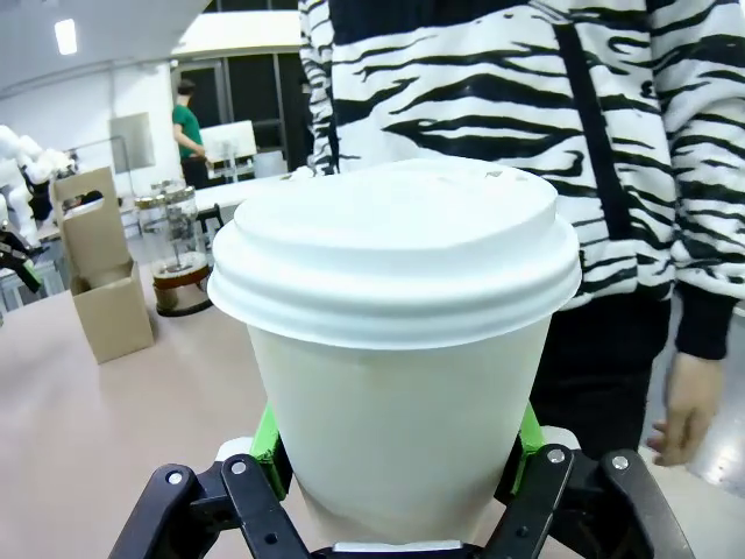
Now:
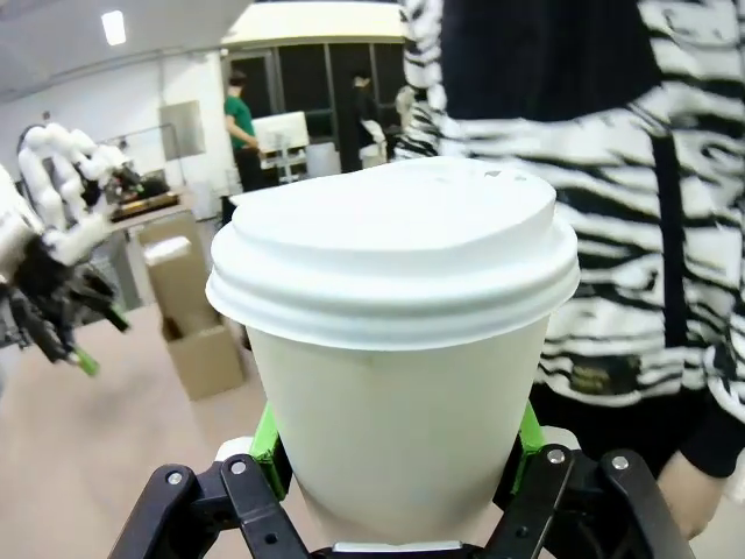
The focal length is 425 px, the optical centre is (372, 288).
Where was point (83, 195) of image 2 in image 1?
[30, 202]
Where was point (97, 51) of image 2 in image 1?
[49, 62]
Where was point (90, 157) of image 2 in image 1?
[36, 161]
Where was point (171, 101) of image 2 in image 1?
[121, 113]
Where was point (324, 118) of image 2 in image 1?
[272, 128]
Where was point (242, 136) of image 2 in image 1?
[190, 145]
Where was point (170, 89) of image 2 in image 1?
[120, 100]
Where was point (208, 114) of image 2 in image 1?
[158, 126]
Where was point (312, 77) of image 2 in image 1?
[261, 87]
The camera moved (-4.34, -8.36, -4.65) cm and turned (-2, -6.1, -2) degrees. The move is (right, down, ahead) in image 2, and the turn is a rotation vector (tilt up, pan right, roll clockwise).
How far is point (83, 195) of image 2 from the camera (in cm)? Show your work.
Match in image 1: (30, 202)
Lens distortion: too large to triangulate
Depth ≈ 226.6 cm
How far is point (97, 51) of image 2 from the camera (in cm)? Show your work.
Match in image 1: (49, 62)
Lens distortion: too large to triangulate
Depth ≈ 378.5 cm
